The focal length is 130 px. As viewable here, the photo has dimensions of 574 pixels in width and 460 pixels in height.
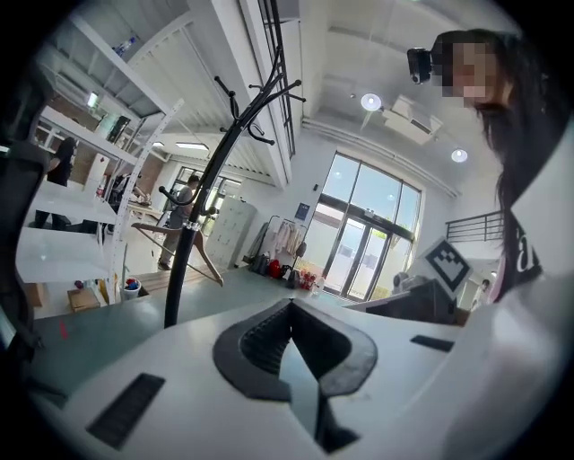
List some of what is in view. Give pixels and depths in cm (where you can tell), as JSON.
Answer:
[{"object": "hanger", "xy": [208, 265]}, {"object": "rack", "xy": [181, 269], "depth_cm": 36.8}]

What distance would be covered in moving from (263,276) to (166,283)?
2.150 meters

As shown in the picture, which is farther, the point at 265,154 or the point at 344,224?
the point at 344,224

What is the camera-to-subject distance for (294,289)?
3.037 m

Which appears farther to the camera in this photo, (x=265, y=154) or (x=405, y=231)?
(x=405, y=231)

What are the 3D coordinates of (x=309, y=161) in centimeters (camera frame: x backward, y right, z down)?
(-389.5, 64.4, -213.7)

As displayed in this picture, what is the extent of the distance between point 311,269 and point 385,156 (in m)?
4.361

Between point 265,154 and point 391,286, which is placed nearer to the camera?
point 265,154

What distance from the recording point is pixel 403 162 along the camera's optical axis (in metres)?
3.375

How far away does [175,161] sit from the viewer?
4244mm

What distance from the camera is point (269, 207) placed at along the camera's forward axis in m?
3.827

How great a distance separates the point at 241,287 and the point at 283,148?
2.803 m

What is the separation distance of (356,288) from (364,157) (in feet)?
13.810

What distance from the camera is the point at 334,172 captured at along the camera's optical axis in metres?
4.007

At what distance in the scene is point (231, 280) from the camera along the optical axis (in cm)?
233.3

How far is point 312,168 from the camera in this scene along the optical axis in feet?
12.683

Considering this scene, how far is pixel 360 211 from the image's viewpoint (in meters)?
3.847

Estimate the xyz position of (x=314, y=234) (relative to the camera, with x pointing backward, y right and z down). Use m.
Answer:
(-3.819, 0.724, 0.131)
